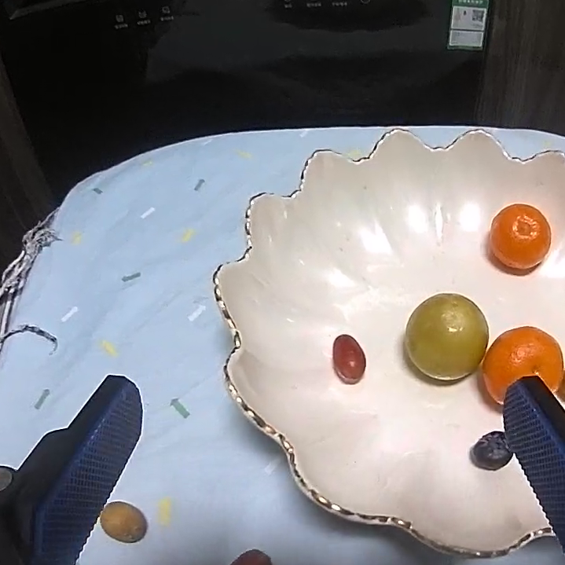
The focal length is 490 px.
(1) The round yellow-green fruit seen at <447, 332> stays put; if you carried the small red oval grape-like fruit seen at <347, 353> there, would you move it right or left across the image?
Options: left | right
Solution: right
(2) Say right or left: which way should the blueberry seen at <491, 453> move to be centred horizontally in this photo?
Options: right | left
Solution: left
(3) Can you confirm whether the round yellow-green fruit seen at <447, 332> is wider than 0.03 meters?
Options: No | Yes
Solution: Yes
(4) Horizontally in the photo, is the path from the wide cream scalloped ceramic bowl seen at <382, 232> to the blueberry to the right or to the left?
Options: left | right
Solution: right
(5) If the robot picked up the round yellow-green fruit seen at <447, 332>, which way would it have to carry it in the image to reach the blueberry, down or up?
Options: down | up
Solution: down
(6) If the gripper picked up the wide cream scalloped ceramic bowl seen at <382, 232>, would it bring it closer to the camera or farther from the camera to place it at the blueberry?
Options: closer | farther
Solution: closer
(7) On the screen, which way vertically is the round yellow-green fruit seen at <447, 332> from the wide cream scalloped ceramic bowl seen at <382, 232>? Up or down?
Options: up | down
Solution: down
